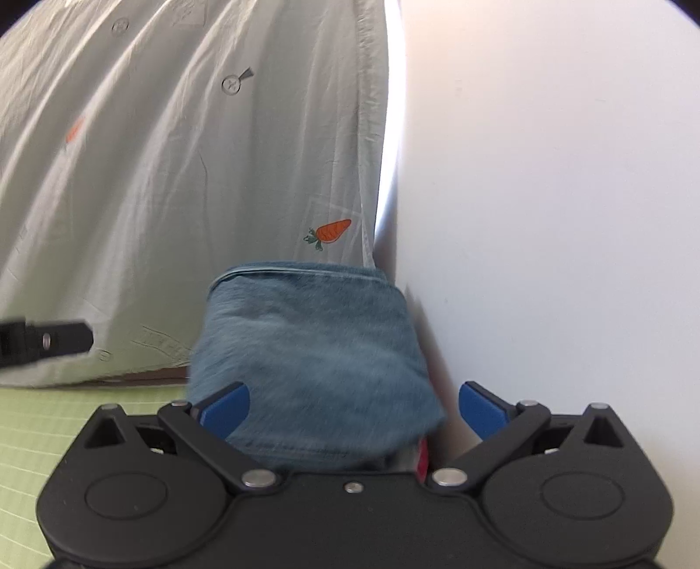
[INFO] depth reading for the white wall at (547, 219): 0.207 m
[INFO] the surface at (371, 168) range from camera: 0.418 m
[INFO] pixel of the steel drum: not in frame
